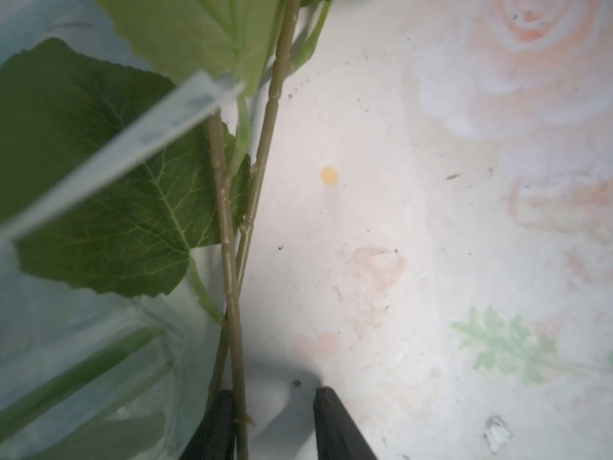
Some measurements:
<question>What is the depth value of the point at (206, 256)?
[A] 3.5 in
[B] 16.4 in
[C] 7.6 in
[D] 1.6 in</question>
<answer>[A]</answer>
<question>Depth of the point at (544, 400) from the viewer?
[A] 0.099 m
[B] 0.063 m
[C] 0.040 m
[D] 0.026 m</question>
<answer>[A]</answer>
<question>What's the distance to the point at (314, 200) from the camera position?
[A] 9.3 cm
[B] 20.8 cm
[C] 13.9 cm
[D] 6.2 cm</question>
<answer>[A]</answer>
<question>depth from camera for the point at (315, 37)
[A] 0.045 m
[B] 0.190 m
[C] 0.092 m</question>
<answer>[C]</answer>
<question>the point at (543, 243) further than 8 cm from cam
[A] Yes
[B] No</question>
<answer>[A]</answer>
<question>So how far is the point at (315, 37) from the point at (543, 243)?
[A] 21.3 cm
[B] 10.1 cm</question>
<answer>[B]</answer>
